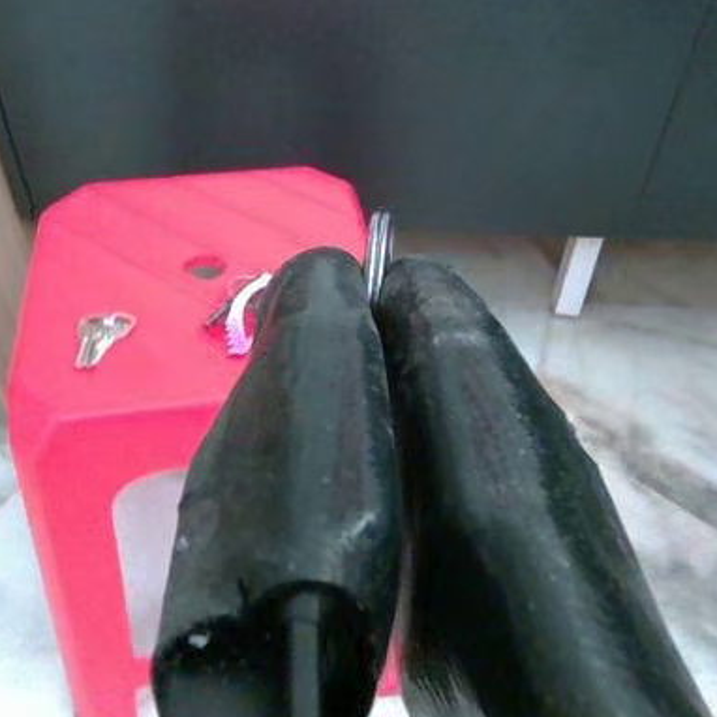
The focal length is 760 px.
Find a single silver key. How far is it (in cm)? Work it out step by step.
Pixel: (102, 335)
Edges: (77, 354), (119, 312)
Apparent size = √((119 - 77)² + (354 - 312)²) = 59 px
Real size ≈ 4.2 cm
Depth = focal length × real size / apparent size = 760 × 4.2 / 59 = 54.1 cm
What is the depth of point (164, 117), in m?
0.900
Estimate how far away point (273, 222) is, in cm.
63.1
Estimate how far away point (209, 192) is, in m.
0.666
